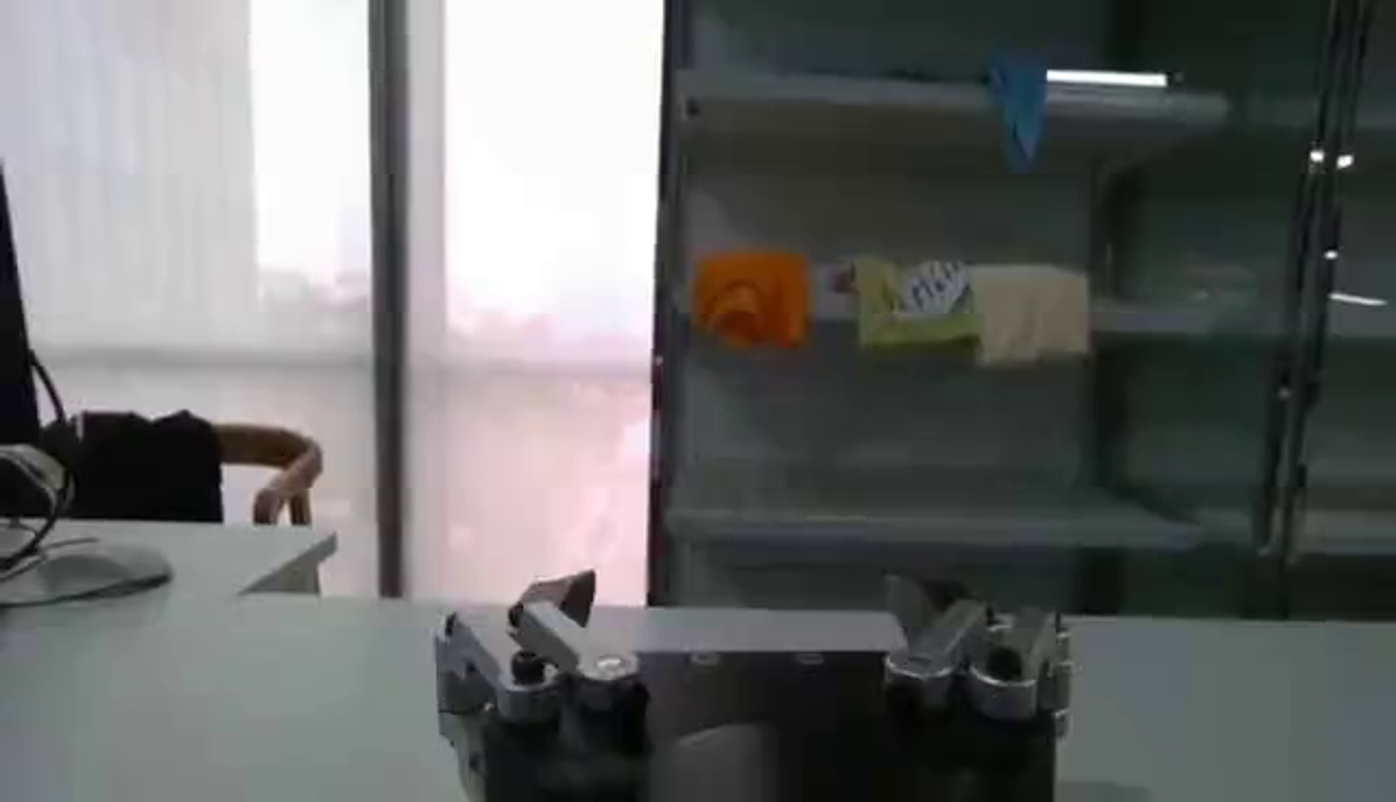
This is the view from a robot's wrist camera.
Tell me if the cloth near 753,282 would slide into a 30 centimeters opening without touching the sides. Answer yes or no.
Yes
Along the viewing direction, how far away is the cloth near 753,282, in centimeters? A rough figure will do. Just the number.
114
